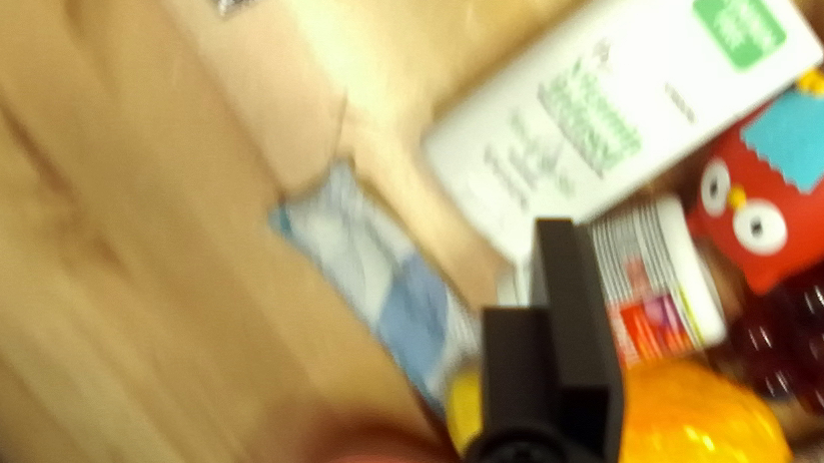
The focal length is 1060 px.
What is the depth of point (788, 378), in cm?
35.4
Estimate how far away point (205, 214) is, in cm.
38.3
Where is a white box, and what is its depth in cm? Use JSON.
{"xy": [495, 155], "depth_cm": 33.1}
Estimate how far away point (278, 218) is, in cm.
37.2
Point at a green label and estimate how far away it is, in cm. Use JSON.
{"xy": [740, 17], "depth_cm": 30.1}
